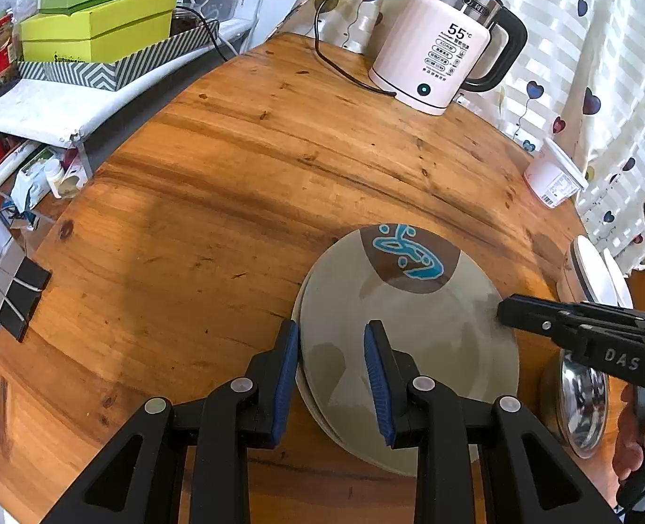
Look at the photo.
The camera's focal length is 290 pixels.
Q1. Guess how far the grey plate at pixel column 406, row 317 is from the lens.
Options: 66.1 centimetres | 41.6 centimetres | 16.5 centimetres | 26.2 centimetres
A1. 16.5 centimetres

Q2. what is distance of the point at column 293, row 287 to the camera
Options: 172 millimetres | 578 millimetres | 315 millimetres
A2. 172 millimetres

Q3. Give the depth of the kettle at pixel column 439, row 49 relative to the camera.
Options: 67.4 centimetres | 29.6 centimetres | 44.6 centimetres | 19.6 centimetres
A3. 29.6 centimetres

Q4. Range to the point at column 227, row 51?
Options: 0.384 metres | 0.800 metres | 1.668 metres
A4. 0.384 metres

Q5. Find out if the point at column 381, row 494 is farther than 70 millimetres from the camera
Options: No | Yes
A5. Yes

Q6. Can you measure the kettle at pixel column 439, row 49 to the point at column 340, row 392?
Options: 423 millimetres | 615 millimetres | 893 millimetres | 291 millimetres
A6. 423 millimetres

